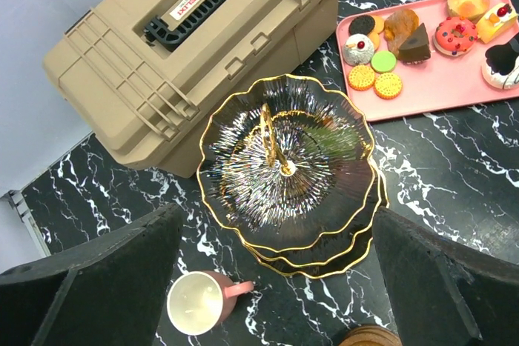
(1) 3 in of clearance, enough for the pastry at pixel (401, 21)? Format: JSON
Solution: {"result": true}
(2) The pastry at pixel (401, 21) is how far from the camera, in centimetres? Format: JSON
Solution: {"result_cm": 57.2}
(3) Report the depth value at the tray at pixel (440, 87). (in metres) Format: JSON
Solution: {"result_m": 0.553}
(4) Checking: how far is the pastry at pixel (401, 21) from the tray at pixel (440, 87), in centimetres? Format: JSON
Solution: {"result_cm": 13.8}
